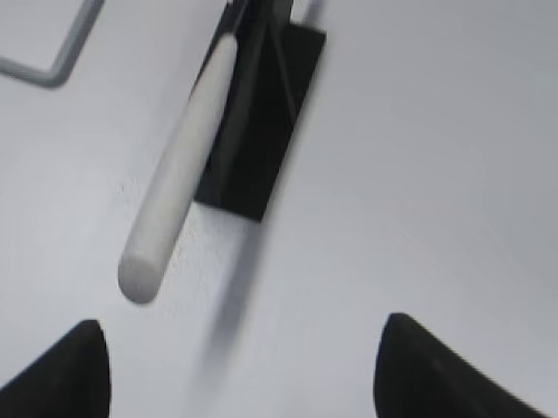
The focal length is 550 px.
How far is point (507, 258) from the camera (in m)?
0.376
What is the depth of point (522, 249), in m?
0.378
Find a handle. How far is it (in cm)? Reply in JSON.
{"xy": [167, 197], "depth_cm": 22.3}
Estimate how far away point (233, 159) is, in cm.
36.9
